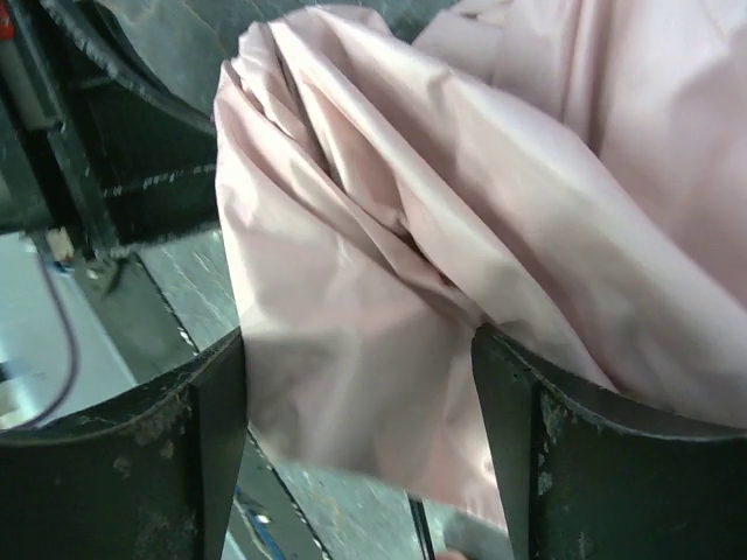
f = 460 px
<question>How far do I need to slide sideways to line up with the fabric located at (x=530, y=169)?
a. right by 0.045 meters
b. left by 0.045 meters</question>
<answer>a. right by 0.045 meters</answer>
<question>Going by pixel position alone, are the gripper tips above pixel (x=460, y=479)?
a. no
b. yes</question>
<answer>b. yes</answer>
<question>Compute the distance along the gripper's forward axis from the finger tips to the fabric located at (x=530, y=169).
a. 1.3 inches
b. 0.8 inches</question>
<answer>b. 0.8 inches</answer>
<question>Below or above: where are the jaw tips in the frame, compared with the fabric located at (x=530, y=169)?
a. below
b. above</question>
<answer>a. below</answer>
